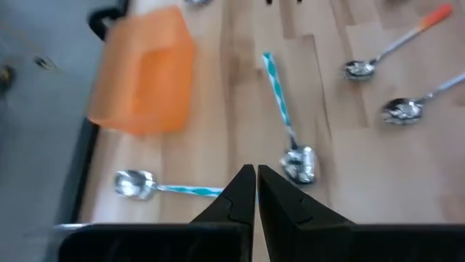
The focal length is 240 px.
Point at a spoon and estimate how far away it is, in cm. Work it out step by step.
Pixel: (357, 69)
Opposite edges: (345, 78), (448, 15)
Span in pixels = √((448 − 345)² + (78 − 15)²) = 121 px
Physical span ≈ 15.6 cm
Depth = focal length × physical span / span in pixels = 240 × 15.6 / 121 = 30.9 cm
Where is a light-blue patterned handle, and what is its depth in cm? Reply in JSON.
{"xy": [211, 192], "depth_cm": 28.8}
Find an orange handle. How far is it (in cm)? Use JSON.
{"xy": [433, 18], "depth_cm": 29.6}
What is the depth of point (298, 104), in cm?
30.9
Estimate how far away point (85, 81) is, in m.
1.845
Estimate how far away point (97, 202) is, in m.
0.344
